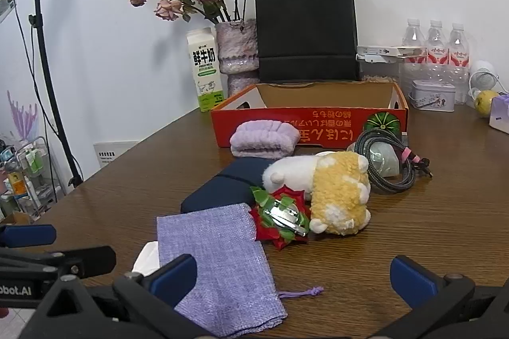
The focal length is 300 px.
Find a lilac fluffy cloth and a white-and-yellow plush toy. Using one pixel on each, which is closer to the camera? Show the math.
Lilac fluffy cloth: pixel (268, 139), depth: about 43.5 cm
White-and-yellow plush toy: pixel (341, 189), depth: about 27.1 cm
Depths: 27.1 < 43.5
Closer to the camera: white-and-yellow plush toy
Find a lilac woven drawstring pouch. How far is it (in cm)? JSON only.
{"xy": [232, 300], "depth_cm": 22.1}
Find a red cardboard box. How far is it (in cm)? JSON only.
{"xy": [330, 114], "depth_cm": 44.5}
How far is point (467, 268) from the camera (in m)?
0.232
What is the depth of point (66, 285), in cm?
6.7
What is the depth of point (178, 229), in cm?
27.4
